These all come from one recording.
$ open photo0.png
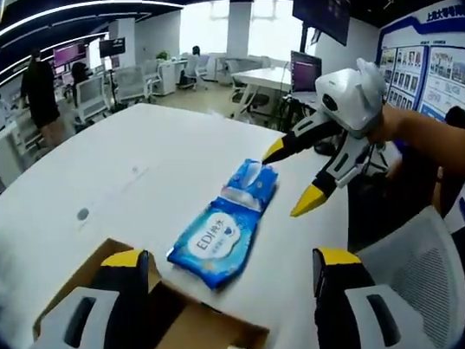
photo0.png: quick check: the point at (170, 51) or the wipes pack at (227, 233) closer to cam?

wipes pack at (227, 233)

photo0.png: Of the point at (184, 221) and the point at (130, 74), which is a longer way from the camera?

point at (130, 74)

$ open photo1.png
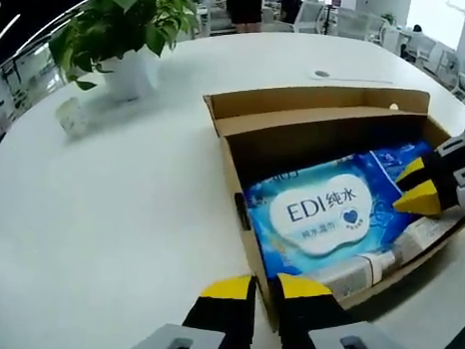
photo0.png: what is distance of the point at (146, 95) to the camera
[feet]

8.2

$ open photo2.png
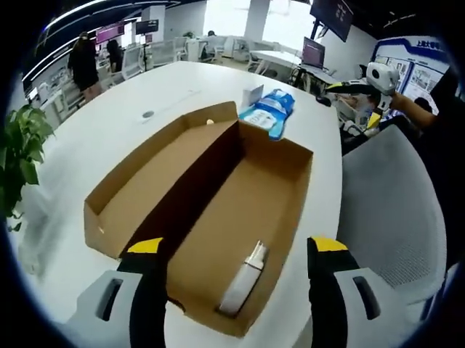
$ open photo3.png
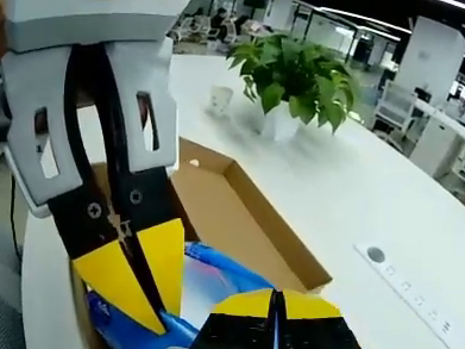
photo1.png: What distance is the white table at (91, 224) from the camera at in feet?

0.8

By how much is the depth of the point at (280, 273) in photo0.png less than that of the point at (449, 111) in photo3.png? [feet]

10.3

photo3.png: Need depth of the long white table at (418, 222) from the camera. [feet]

1.7

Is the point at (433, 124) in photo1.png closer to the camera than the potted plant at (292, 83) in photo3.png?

yes

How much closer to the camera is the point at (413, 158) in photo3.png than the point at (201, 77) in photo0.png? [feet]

5.7

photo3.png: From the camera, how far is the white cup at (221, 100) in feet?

2.5

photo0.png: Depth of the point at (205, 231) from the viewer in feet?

1.1

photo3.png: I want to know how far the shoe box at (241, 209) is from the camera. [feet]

1.4

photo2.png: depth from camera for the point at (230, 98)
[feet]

1.7

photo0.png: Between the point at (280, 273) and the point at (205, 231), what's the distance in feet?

0.5

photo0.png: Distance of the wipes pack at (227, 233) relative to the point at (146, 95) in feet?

9.5

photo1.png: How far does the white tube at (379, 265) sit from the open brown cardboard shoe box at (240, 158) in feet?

0.5

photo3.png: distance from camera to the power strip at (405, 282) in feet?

1.2

